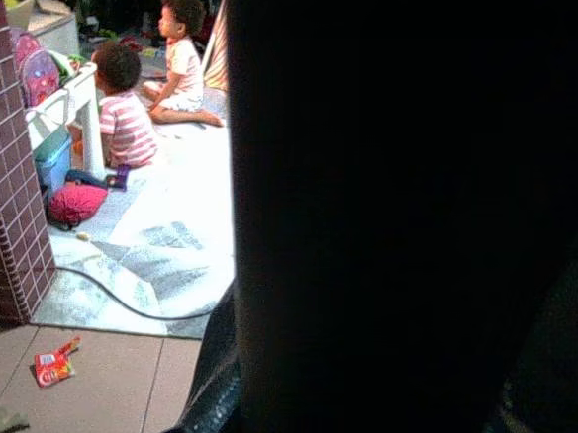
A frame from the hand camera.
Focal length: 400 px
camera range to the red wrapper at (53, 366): 0.880 meters.
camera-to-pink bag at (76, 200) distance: 1.225 meters.
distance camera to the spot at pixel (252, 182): 0.064 meters.
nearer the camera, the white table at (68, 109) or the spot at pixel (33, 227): The spot at pixel (33, 227).
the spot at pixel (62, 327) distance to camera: 0.959 meters.
